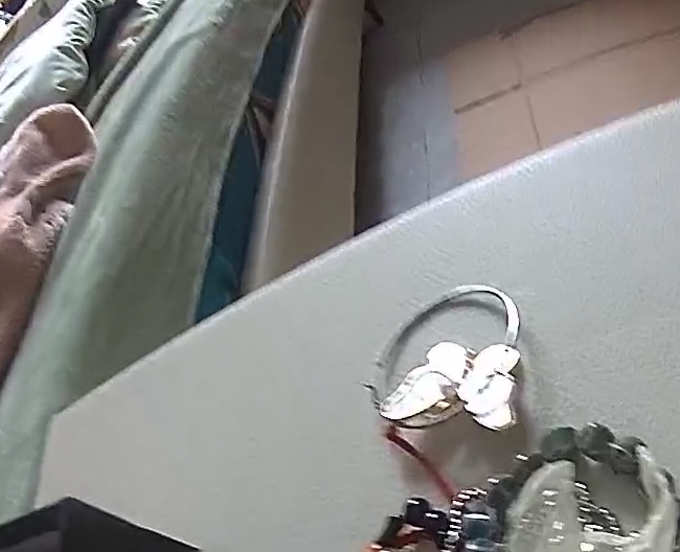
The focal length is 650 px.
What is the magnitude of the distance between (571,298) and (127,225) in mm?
400

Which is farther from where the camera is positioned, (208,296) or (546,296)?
(208,296)

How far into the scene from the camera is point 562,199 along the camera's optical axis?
203 mm

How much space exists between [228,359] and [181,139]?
400 mm

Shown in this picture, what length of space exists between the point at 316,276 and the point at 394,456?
0.09m

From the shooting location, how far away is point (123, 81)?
77.9 centimetres

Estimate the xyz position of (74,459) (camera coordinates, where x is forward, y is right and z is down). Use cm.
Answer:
(30.6, -14.2, 8.3)

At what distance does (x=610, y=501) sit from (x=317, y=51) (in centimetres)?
99.5

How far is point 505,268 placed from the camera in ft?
0.66

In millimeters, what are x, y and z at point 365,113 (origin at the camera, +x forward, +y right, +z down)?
(1283, 37, -331)

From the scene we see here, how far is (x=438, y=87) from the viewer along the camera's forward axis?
1.19m

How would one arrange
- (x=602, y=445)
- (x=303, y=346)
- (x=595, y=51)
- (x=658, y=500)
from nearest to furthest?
(x=658, y=500) → (x=602, y=445) → (x=303, y=346) → (x=595, y=51)

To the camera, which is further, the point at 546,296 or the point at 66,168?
the point at 66,168

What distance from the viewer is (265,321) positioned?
262mm

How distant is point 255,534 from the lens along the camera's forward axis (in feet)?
0.66

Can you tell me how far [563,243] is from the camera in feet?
0.63

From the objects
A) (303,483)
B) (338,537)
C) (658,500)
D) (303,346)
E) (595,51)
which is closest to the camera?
(658,500)

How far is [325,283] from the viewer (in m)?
0.25

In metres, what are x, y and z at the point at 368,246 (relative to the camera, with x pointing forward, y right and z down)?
(0.249, 0.011, -0.011)

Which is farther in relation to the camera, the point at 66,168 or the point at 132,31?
the point at 132,31

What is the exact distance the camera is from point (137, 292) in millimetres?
470

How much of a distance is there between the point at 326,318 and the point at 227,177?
46.2cm

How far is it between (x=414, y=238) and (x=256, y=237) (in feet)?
1.47
